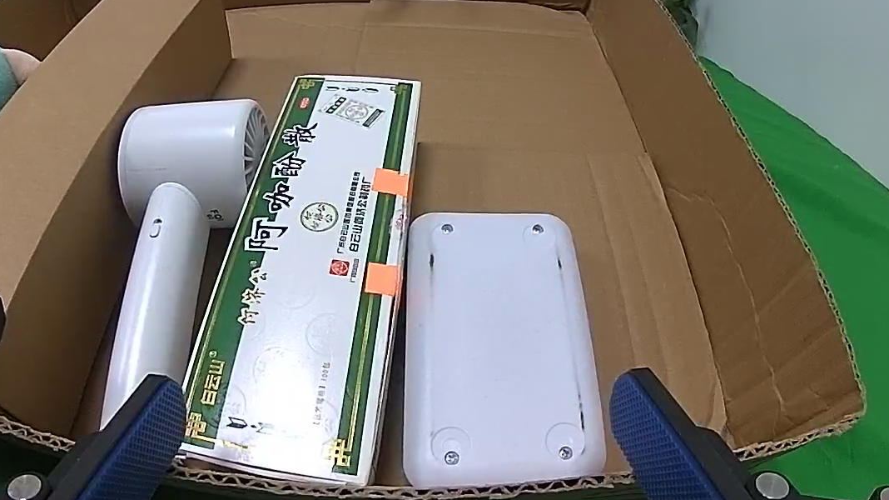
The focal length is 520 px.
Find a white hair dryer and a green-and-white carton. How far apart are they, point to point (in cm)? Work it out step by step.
White hair dryer: pixel (171, 249), depth ≈ 16.7 cm
Green-and-white carton: pixel (312, 266), depth ≈ 16.4 cm
Offset across the image ≈ 5.2 cm
Depth offset = 16.7 - 16.4 = 0.3 cm
Total distance = √(offset across the image² + depth offset²) = √(5.2² + 0.3²) = 5.2 cm
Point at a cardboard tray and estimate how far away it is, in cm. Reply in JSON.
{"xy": [762, 232], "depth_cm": 16.2}
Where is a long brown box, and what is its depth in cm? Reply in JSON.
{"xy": [62, 166], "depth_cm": 16.2}
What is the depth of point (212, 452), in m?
0.125
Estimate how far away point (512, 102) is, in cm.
28.1
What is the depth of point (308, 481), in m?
0.122
